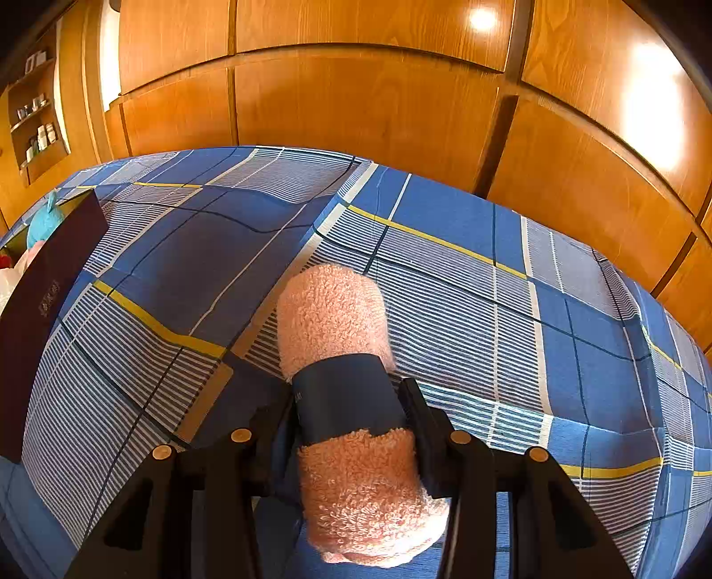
Estimate the distance between the camera and pixel (269, 285). A rough figure will do. Write numbers in words. one hundred sixty millimetres
checking depth order, the rolled pink towel at (329, 311) or pixel (292, 189) nearer the camera? the rolled pink towel at (329, 311)
Please identify which of pixel (534, 485) and pixel (181, 111) is nearest the camera. pixel (534, 485)
distance pixel (534, 485) and the rolled pink towel at (329, 311)
A rough figure will do. Write numbers in words. ninety-six millimetres
